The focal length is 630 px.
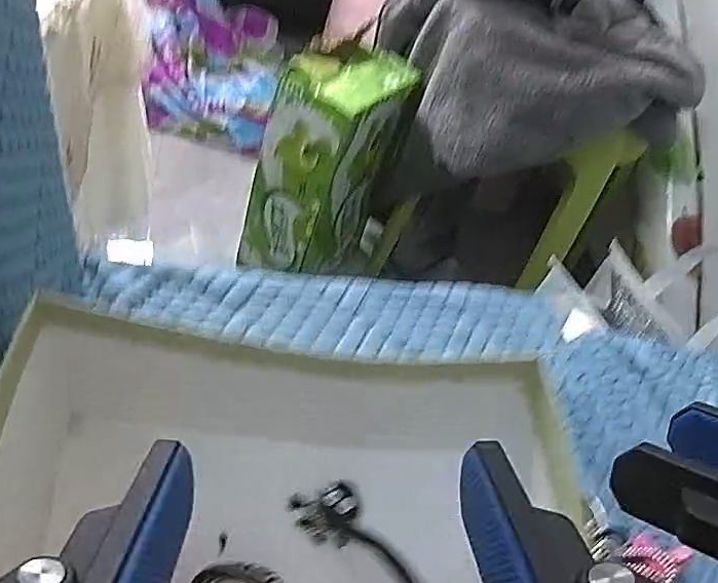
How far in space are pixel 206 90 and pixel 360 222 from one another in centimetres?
44.7

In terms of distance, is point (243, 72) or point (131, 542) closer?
point (131, 542)

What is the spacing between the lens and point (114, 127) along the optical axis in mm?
677

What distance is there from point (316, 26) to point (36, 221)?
119.4cm

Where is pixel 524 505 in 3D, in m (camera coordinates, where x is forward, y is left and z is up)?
(0.096, -0.027, -0.035)

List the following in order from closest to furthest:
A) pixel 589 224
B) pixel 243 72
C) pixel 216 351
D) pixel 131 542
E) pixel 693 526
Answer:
pixel 131 542, pixel 693 526, pixel 216 351, pixel 589 224, pixel 243 72

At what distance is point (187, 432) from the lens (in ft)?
1.10

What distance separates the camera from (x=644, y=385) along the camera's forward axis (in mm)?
449

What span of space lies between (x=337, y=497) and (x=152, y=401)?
11.2 centimetres

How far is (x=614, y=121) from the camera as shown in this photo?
646 mm

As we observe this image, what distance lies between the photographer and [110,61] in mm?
607

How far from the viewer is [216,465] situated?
0.33 meters

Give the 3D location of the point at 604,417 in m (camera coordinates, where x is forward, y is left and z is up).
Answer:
(0.416, -0.173, -0.088)

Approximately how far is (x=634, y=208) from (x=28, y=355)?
85.9 centimetres

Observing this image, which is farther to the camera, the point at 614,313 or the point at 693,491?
the point at 614,313

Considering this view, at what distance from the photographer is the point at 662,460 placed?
13.2cm

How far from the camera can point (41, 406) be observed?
267mm

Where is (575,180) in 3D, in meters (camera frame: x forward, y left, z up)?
(0.728, -0.263, 0.135)

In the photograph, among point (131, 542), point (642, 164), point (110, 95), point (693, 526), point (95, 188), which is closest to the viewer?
point (131, 542)

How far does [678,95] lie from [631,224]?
0.937 feet

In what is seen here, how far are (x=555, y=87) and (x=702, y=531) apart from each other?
2.028 ft

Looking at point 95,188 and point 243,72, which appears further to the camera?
point 243,72

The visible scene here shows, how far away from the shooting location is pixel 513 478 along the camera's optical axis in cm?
10.5
